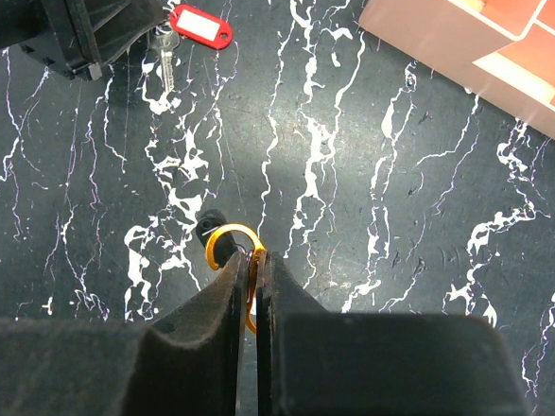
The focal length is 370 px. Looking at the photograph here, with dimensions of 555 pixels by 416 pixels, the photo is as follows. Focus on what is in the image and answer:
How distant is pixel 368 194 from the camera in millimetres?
307

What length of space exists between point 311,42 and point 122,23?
0.137 metres

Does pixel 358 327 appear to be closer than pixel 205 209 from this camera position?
Yes

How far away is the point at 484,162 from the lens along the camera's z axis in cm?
30.6

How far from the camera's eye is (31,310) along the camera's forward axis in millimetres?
313

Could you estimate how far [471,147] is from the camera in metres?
0.304

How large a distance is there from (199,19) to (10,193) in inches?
8.14

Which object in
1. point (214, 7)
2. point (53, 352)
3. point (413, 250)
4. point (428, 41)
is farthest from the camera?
point (413, 250)

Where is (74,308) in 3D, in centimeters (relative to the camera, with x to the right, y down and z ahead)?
(-17.4, 8.6, 31.3)

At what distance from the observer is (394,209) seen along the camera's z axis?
12.18 inches

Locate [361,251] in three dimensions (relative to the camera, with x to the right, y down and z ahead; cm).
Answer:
(7.1, 3.6, 31.3)

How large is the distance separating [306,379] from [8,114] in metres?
0.347

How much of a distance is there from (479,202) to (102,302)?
33.0cm

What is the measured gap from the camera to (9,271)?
1.010 feet

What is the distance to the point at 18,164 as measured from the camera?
0.297 metres

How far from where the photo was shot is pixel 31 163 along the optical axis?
297 millimetres

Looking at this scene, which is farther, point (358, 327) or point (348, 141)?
point (348, 141)

